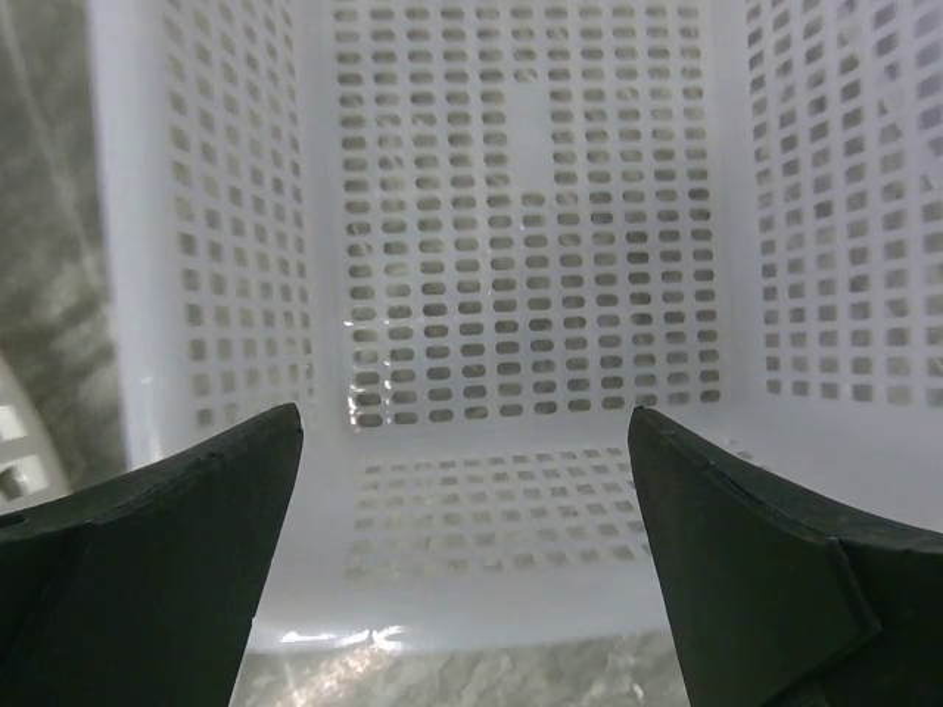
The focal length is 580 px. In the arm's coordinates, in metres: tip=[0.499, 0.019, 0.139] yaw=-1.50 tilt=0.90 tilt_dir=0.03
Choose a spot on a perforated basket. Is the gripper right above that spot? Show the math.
Perforated basket: at (473, 229)
Where the gripper would land: (460, 397)
Offset right in the image ~ 0.006 m
Offset up in the image ~ 0.078 m
Image right, in the arm's axes = (cos(yaw), sin(yaw)) = (cos(-1.50), sin(-1.50)) = (0.071, -0.997)
Image up, in the arm's axes = (-sin(yaw), cos(yaw)) = (0.997, 0.071)
Move = offset right * image right + offset up * image up = 0.006 * (0.071, -0.997) + 0.078 * (0.997, 0.071) = (0.078, 0.000) m
Goal = tip + move = (0.499, 0.019) + (0.078, 0.000) = (0.577, 0.019) m
Distance to move = sqrt(0.078**2 + 0.000**2) = 0.078 m
Lined up (within 0.02 m)? 0.078 >= 0.02, so no
